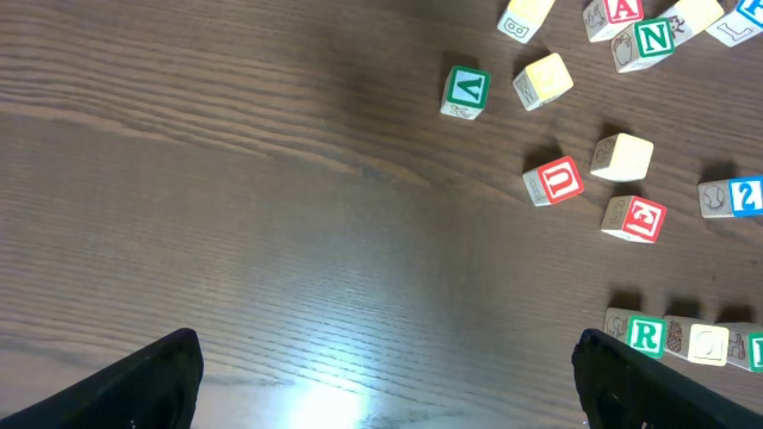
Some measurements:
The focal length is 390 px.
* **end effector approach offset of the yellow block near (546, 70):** 24.8 cm.
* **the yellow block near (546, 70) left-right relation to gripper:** Right.
